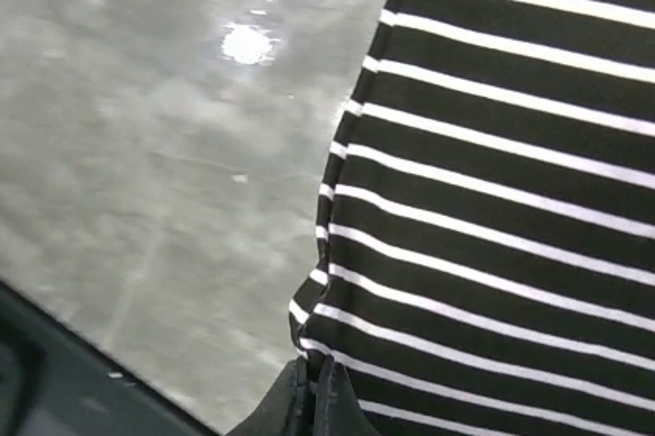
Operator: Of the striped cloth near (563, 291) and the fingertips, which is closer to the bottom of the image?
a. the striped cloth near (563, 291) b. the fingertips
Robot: b
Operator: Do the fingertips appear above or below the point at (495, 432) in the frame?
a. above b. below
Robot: a
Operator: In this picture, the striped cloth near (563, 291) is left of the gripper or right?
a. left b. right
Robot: b
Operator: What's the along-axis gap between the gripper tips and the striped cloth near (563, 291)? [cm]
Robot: 1.3 centimetres
